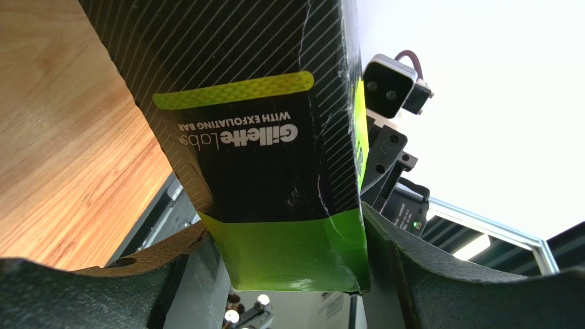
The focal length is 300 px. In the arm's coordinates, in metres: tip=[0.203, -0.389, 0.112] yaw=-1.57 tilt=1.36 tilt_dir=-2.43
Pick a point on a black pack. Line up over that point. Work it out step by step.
Black pack: pixel (261, 137)
Spot straight below the gripper: (91, 136)
Gap right in the picture ≈ 0.032 m
Gap up in the picture ≈ 0.072 m
Picture right, in the arm's axes = (cos(yaw), sin(yaw)) = (cos(-1.57), sin(-1.57)) = (0.001, -1.000)
Picture up, in the arm's axes = (-sin(yaw), cos(yaw)) = (1.000, 0.001)
Move = gap right * picture right + gap up * picture up = 0.032 * (0.001, -1.000) + 0.072 * (1.000, 0.001) = (0.072, -0.032) m
Target = tip + move = (0.203, -0.389) + (0.072, -0.032) = (0.275, -0.421) m
Distance to move = sqrt(0.072^2 + (-0.032)^2) = 0.079 m
Lined up already (within 0.02 m)? 0.079 >= 0.02, so no
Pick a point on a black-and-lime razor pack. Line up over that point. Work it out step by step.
Black-and-lime razor pack: pixel (275, 178)
Spot straight below the gripper: (91, 136)
Gap right in the picture ≈ 0.022 m
Gap up in the picture ≈ 0.067 m, after correcting for the viewing angle (in raw pixels, the point is below the landing spot)
Picture right, in the arm's axes = (cos(yaw), sin(yaw)) = (cos(-1.57), sin(-1.57)) = (0.001, -1.000)
Picture up, in the arm's axes = (-sin(yaw), cos(yaw)) = (1.000, 0.001)
Move = gap right * picture right + gap up * picture up = 0.022 * (0.001, -1.000) + 0.067 * (1.000, 0.001) = (0.067, -0.022) m
Target = tip + move = (0.203, -0.389) + (0.067, -0.022) = (0.270, -0.411) m
Distance to move = sqrt(0.067^2 + (-0.022)^2) = 0.071 m
Lined up already (within 0.02 m)? 0.071 >= 0.02, so no
